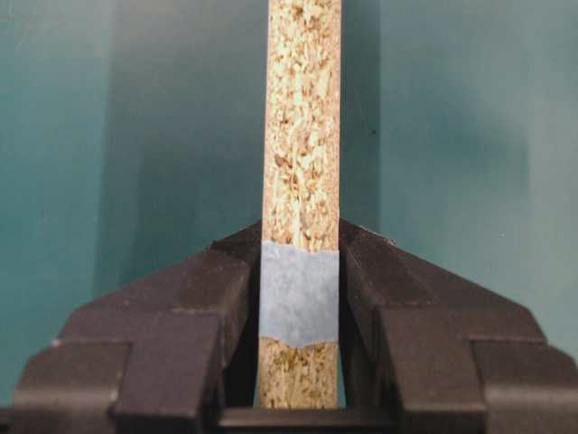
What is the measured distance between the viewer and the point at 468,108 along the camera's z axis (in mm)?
174

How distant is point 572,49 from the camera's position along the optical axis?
0.581 ft

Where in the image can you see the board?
(304, 127)

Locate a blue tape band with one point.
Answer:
(299, 294)

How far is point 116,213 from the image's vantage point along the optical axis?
16.9 cm

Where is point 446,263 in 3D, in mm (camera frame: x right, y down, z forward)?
(50, 15, 170)

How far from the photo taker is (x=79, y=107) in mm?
175

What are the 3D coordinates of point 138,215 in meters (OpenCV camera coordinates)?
(-0.041, 0.001, 0.169)

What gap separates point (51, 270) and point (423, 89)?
0.401 feet

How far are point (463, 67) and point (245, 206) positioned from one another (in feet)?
0.259

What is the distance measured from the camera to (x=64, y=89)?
0.175 m

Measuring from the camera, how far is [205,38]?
175 mm

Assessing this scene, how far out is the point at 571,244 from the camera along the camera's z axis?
0.566ft

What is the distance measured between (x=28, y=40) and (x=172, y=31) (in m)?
0.045

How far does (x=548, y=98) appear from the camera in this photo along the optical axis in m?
0.176

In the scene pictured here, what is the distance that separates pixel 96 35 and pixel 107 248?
66 millimetres
